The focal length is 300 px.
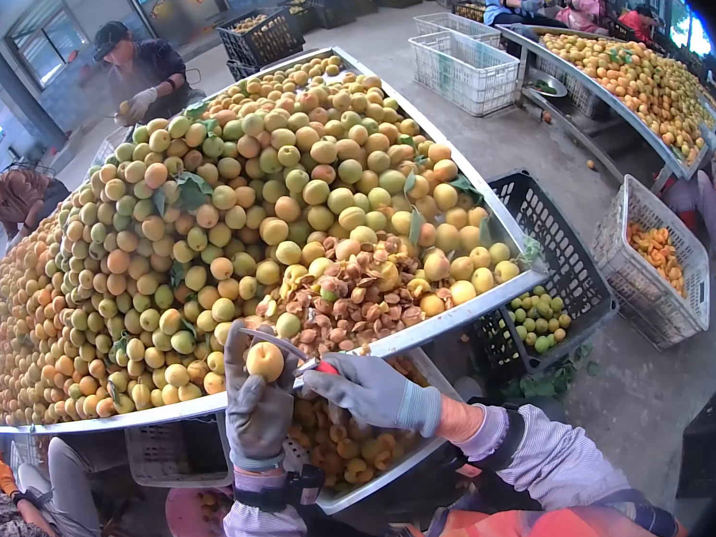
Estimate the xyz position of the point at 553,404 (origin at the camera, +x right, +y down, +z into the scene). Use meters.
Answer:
(0.606, 0.403, 0.680)

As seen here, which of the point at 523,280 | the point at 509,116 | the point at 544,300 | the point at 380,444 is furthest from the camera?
the point at 509,116

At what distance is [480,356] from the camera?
762mm

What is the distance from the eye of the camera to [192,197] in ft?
1.443

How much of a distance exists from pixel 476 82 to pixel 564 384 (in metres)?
1.289

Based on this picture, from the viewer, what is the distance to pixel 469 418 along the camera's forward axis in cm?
24.5

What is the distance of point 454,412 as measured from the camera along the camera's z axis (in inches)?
9.78

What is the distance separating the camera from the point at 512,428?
23.9cm

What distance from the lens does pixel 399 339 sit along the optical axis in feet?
1.255

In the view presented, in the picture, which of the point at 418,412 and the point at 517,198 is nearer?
the point at 418,412

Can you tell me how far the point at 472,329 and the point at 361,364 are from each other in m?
0.627

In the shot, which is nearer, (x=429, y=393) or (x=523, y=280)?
(x=429, y=393)

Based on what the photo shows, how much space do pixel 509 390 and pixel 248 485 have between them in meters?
0.744

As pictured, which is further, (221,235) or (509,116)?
(509,116)

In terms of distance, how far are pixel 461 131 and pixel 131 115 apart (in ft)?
4.707

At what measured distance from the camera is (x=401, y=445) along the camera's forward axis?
52.1cm

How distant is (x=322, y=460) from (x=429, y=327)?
42.4 centimetres

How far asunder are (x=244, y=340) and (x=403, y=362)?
43.5cm

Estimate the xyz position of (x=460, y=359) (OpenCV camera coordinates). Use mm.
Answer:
(297, 258, 785)

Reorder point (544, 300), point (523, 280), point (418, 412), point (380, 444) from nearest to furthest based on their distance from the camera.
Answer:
point (418, 412) < point (523, 280) < point (380, 444) < point (544, 300)

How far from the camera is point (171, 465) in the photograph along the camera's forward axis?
1.924 ft

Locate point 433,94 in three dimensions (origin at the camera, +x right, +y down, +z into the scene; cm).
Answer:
(44.0, -94.8, 138.2)

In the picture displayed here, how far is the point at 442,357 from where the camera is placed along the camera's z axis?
2.614 ft
